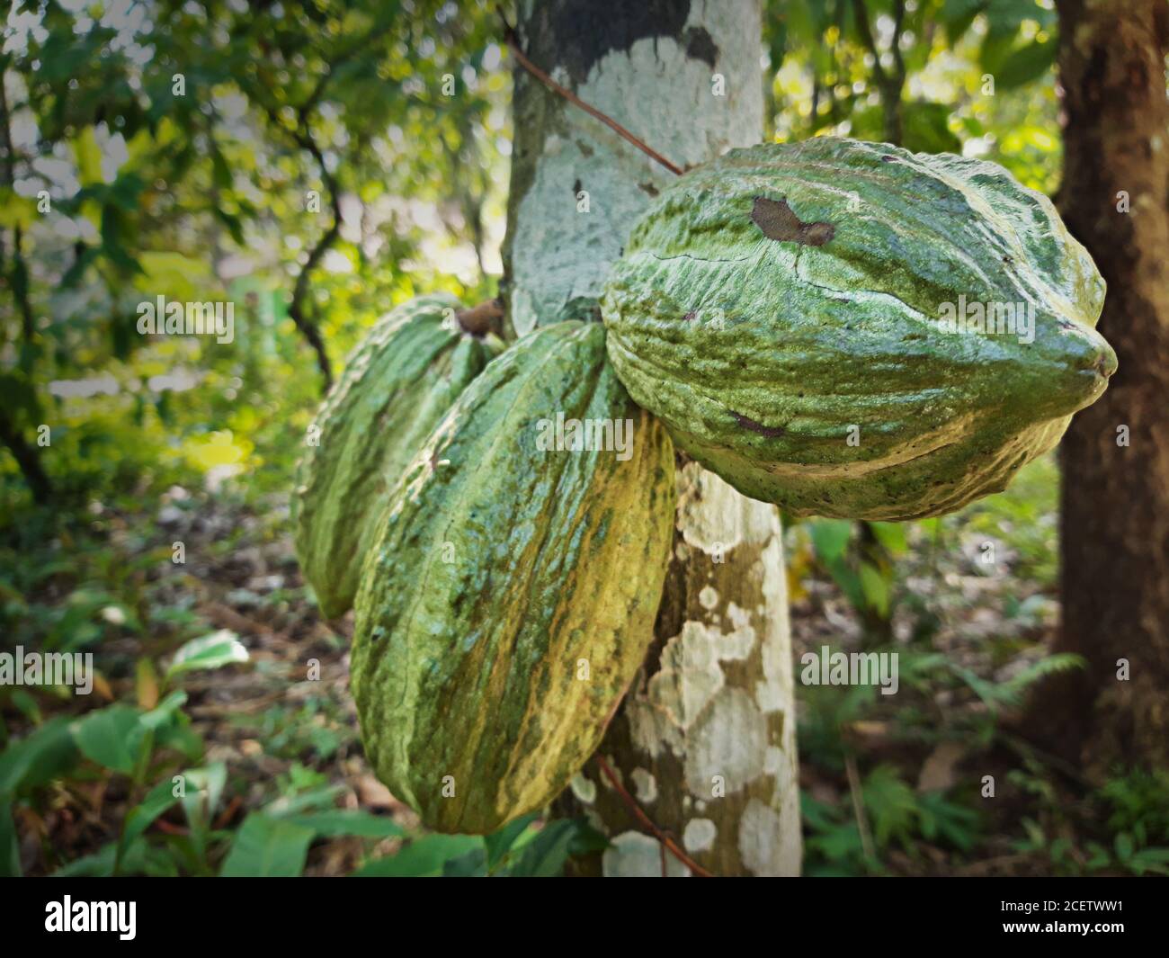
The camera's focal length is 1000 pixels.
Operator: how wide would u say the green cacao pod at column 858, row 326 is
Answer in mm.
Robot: The green cacao pod at column 858, row 326 measures 110 millimetres across.
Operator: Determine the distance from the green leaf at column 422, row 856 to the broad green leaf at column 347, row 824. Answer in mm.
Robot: The distance of the green leaf at column 422, row 856 from the broad green leaf at column 347, row 824 is about 50 millimetres.
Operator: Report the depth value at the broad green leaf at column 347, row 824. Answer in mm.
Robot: From the lens, the broad green leaf at column 347, row 824 is about 531 millimetres away.
